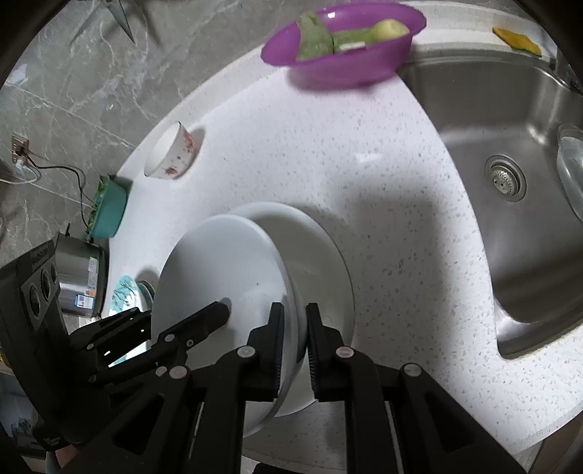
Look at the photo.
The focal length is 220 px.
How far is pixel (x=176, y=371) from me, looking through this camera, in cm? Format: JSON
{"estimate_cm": 6.1}
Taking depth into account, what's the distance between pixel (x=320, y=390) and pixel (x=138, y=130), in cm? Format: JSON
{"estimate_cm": 61.2}
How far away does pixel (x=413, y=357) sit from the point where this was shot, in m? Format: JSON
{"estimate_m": 0.135}
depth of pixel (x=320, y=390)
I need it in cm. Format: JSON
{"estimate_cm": 6.4}
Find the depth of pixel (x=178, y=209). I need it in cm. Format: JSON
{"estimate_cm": 33.4}
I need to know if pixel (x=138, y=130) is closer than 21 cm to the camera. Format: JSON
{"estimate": false}
